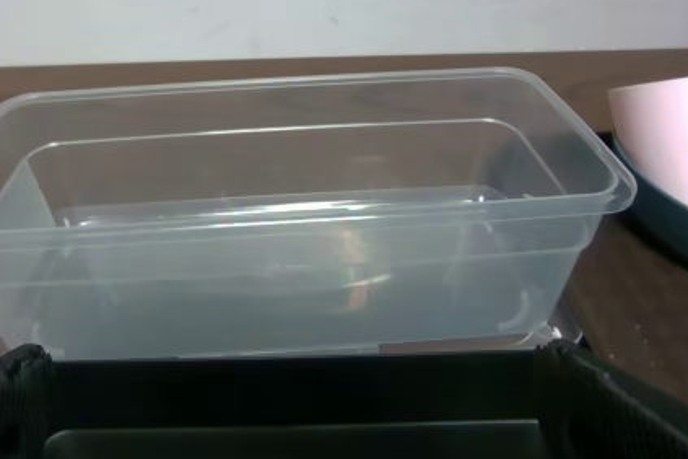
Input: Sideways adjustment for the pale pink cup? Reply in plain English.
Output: My estimate is 22.9 centimeters right.
